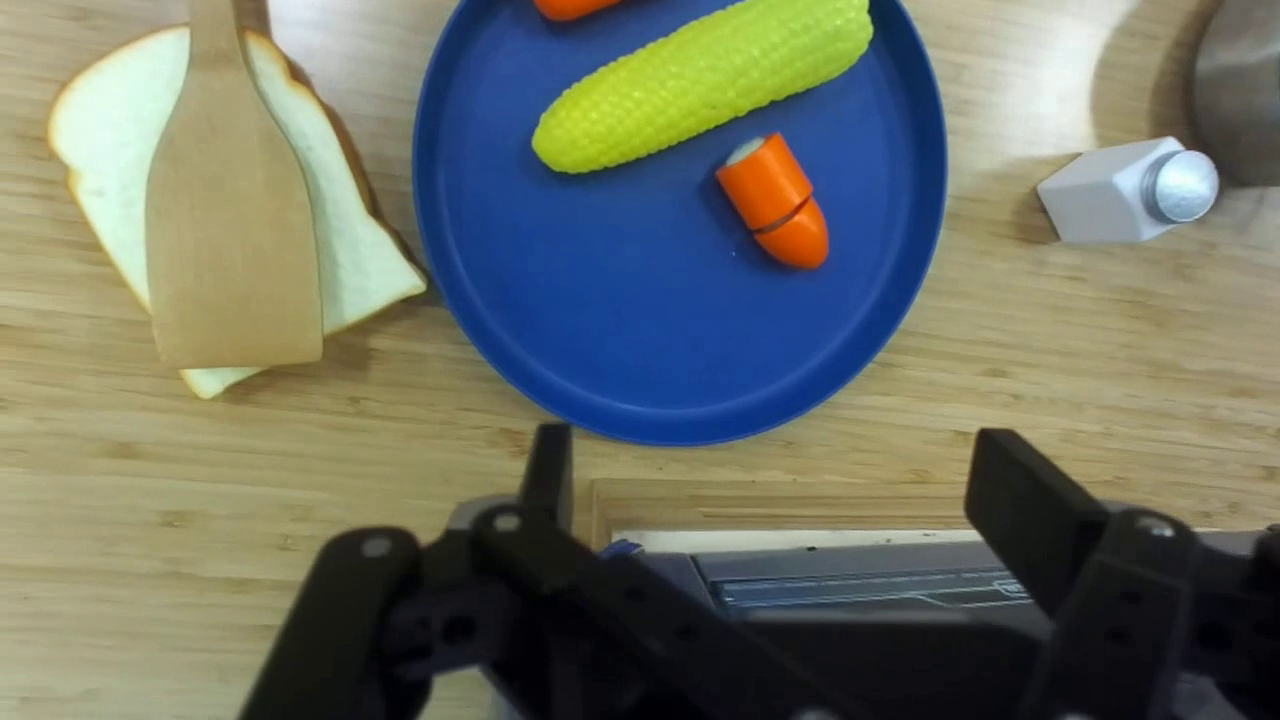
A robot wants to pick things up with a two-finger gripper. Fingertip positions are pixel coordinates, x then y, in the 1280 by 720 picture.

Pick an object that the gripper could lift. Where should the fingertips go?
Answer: [[723, 241], [815, 176]]

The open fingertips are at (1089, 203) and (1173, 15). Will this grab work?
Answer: No

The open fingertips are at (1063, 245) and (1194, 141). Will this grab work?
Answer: Yes

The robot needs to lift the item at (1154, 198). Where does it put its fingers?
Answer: [[1093, 116], [1154, 261]]

